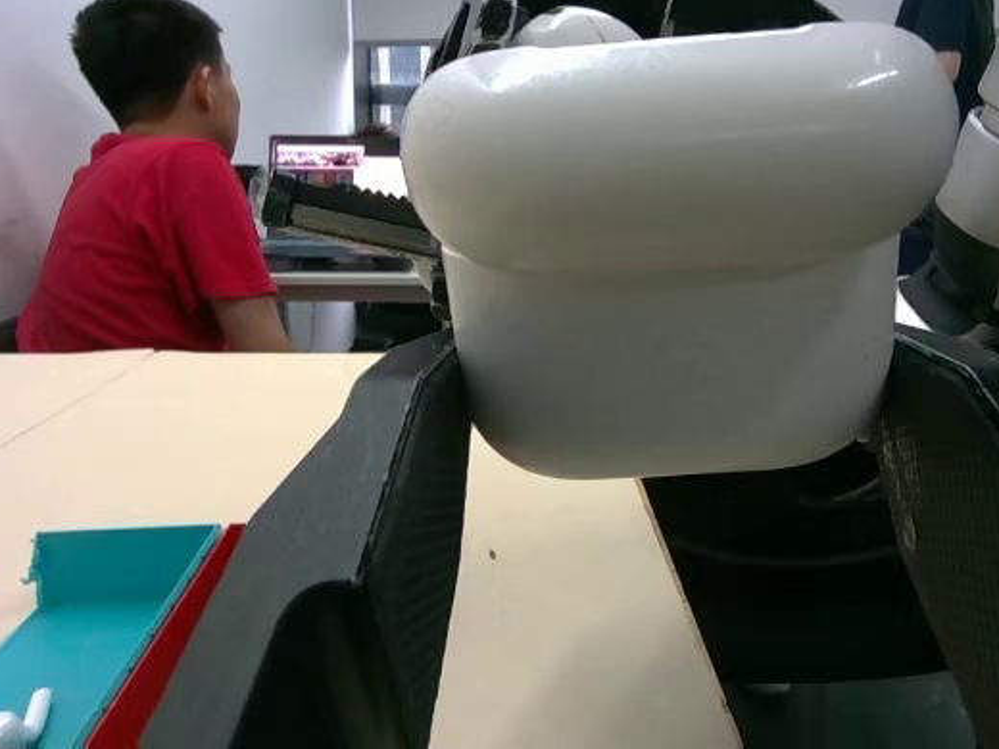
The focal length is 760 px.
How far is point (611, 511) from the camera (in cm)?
40.2
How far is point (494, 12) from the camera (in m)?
0.148
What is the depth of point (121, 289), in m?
0.932
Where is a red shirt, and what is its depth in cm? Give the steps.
Location: (154, 241)
Opposite edges: (50, 242), (258, 242)
Span in the image = 258 - 50 = 208 px
True span: about 25.5 cm
Distance = focal length * true span / span in the image = 760 * 25.5 / 208 = 93.2 cm
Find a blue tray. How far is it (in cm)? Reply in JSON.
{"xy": [56, 652], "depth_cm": 29.0}
